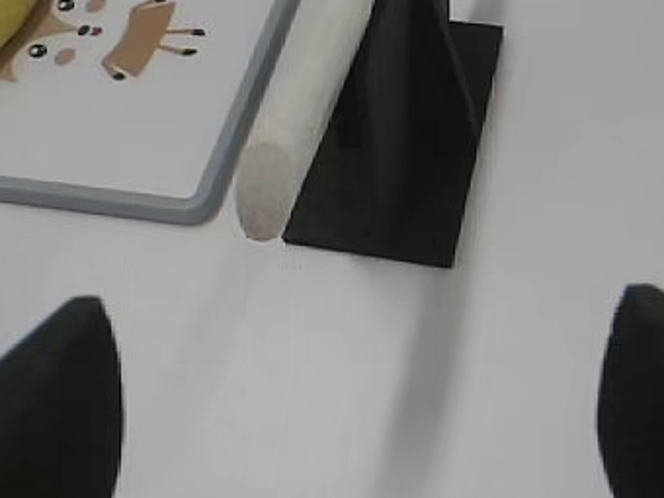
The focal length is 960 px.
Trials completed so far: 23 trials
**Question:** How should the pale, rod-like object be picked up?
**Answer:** Grasp it across its narrow width, taking care not to bump the black object beside it.

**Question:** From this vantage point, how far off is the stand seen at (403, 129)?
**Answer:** Its depth is about 41.0 centimeters.

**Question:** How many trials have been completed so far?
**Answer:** 23 trials

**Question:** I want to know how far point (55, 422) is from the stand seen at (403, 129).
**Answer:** Roughly 32.3 centimeters in a straight line.

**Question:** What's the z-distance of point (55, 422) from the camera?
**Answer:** Estimated at 10.0 centimeters.

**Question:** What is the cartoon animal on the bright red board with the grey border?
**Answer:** The board is white, not red.

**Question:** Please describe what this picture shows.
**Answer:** A white surface holds a grey-edged white board with a cartoon animal on it, a pale rod-like object and a black object with a flat rectangular base, while two dark gripper fingers appear at the lower edges.

